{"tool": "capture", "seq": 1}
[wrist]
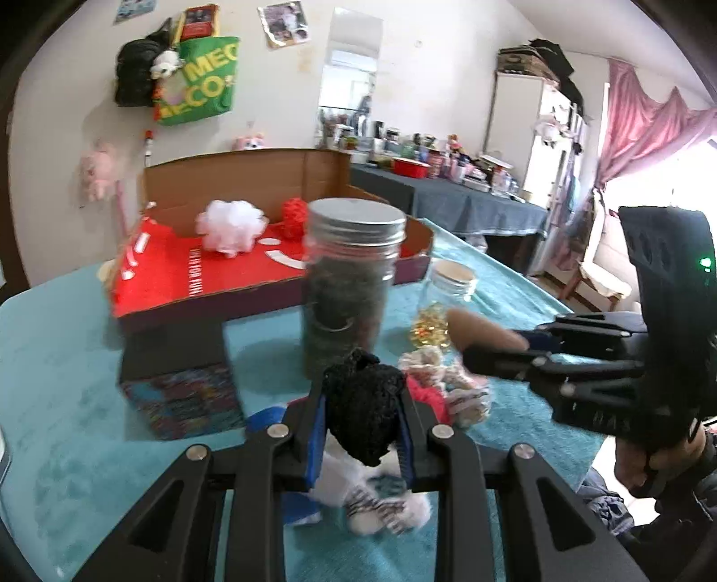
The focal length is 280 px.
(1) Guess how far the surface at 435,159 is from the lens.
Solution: 118.6 cm
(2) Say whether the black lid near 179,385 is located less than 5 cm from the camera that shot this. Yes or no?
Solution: no
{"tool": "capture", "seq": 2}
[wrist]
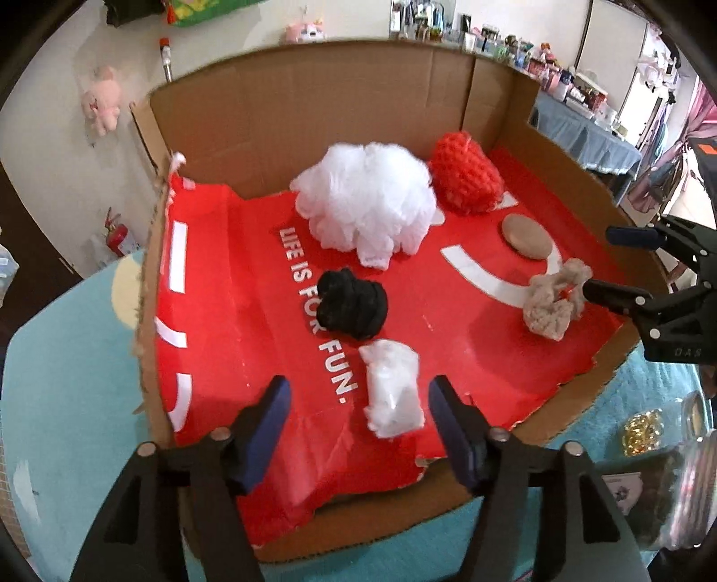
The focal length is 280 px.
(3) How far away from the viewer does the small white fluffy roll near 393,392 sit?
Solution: 13.0 cm
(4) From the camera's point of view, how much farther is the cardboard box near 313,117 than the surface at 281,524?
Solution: 8.6 cm
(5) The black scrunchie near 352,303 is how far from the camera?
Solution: 14.6 cm
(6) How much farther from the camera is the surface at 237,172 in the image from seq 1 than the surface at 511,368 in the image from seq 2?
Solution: 22.0 cm
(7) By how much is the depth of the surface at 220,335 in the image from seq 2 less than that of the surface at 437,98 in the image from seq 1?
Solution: 116.0 cm
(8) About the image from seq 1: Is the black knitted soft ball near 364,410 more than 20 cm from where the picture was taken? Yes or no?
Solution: no
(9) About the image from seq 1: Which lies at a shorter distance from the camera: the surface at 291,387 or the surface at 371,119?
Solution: the surface at 291,387
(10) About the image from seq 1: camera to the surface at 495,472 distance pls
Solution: 6.3 cm
